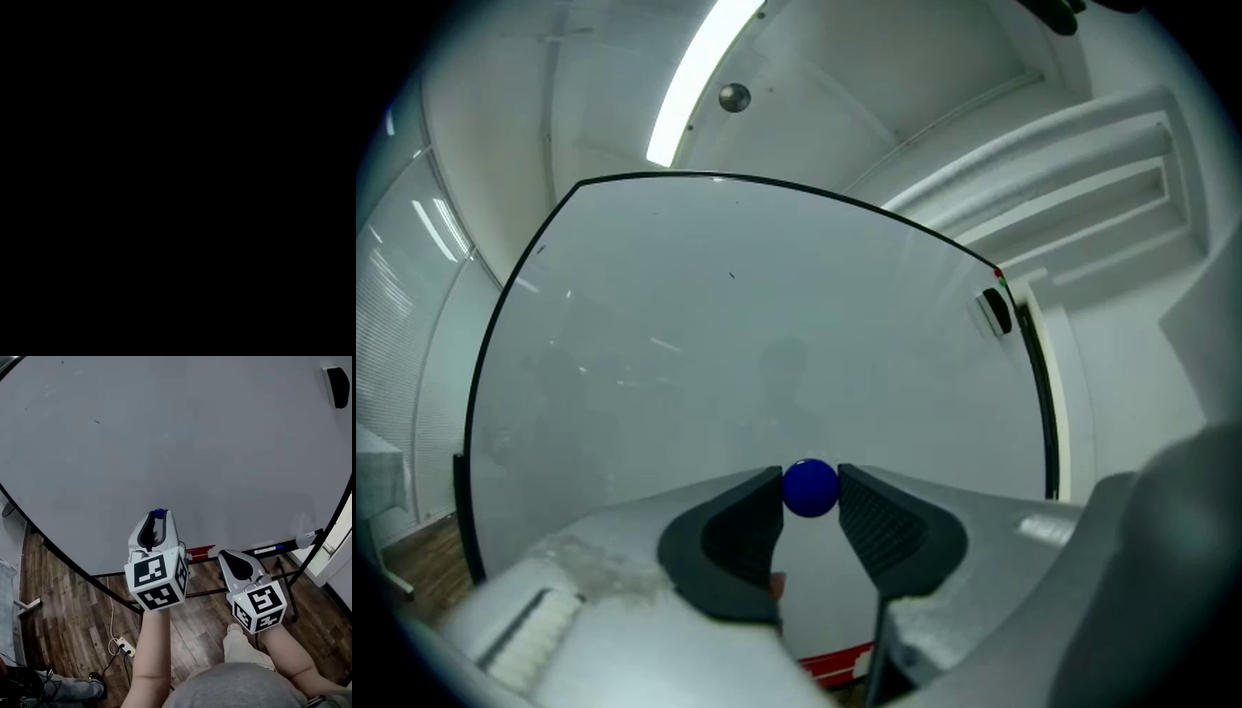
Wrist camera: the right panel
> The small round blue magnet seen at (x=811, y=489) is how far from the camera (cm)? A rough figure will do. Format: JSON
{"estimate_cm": 10}
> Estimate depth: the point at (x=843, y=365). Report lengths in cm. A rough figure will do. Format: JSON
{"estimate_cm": 26}
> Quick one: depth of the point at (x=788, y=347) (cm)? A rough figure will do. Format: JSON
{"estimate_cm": 25}
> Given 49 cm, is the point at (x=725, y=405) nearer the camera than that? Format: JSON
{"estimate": true}
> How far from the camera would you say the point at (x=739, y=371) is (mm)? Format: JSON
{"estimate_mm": 230}
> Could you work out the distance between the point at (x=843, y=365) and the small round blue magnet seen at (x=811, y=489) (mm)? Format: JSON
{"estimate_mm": 183}
